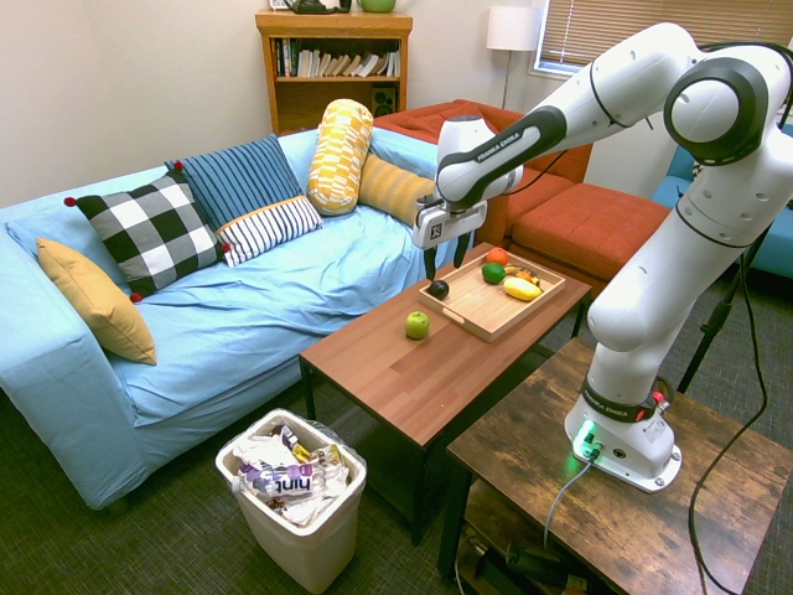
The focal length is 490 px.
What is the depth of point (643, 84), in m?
0.66
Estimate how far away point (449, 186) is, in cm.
86.5
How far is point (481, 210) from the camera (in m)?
1.10
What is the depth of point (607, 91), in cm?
68.6
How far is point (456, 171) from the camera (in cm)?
84.9
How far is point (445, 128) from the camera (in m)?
0.94
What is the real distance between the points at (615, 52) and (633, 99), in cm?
6.9
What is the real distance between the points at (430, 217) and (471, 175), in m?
0.17
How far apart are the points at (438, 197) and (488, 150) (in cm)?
22.2
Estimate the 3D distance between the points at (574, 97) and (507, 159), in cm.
12.9
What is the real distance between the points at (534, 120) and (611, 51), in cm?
13.1
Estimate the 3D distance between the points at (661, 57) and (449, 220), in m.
0.49
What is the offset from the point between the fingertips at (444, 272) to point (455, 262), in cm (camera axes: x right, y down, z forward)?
2.8, -2.4, 1.9
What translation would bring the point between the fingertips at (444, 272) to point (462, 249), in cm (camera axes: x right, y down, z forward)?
4.2, -5.1, -1.1
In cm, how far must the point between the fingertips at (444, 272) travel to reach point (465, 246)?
7.7
